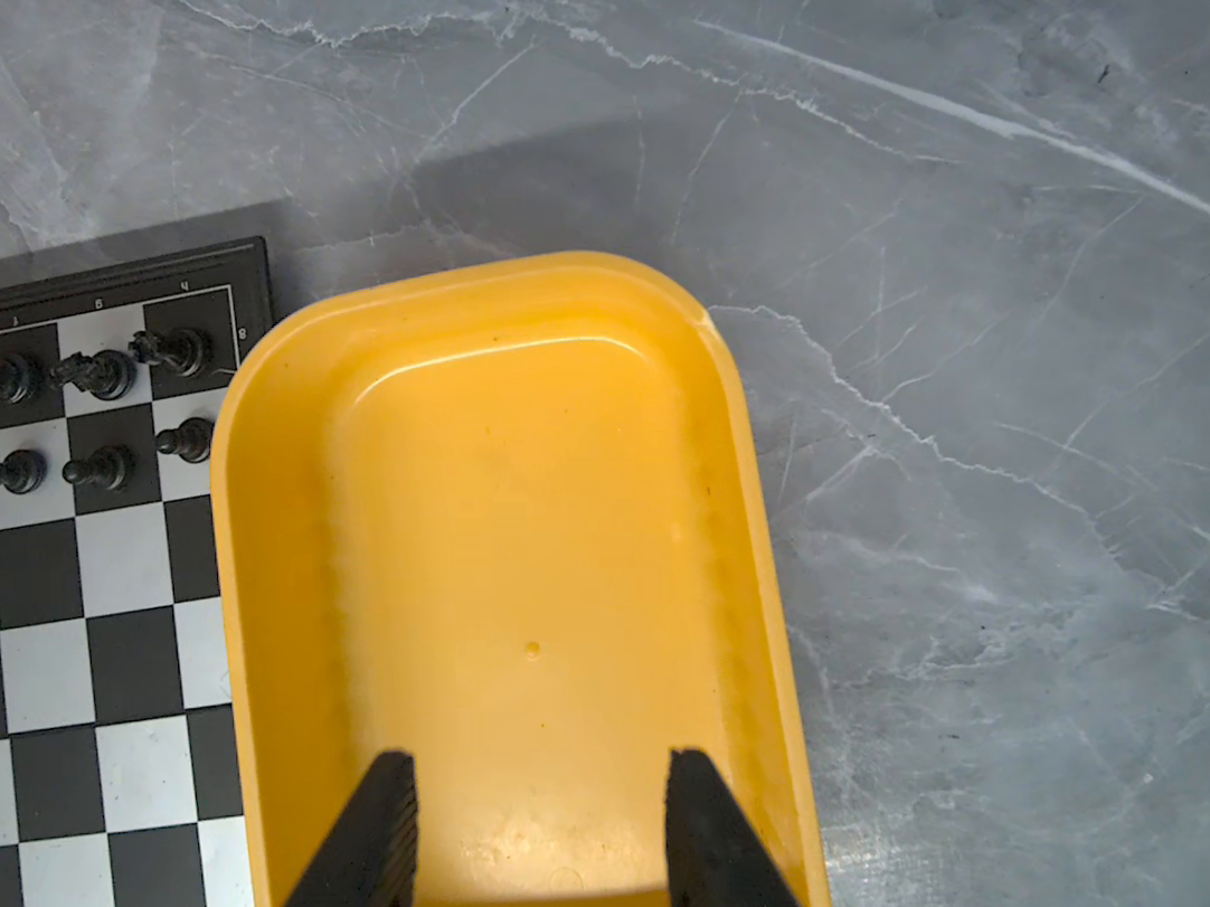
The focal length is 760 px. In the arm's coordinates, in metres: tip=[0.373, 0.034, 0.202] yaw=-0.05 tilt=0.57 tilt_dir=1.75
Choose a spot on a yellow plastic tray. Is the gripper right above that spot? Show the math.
Yellow plastic tray: pixel (502, 468)
Spot straight below the gripper: (601, 550)
Error right in the picture ≈ -0.036 m
Error up in the picture ≈ 0.028 m
Picture right, in the arm's axes = (cos(yaw), sin(yaw)) = (cos(-0.05), sin(-0.05)) = (0.999, -0.050)
Picture up, in the arm's axes = (-sin(yaw), cos(yaw)) = (0.050, 0.999)
Move = error right × picture right + error up × picture up = -0.036 × (0.999, -0.050) + 0.028 × (0.050, 0.999) = (-0.035, 0.030) m
Target = tip + move = (0.373, 0.034) + (-0.035, 0.030) = (0.338, 0.064) m
Length of the move = √((-0.035)² + 0.030²) = 0.046 m
Lined up (within 0.02 m)? 0.046 ≥ 0.02, so no
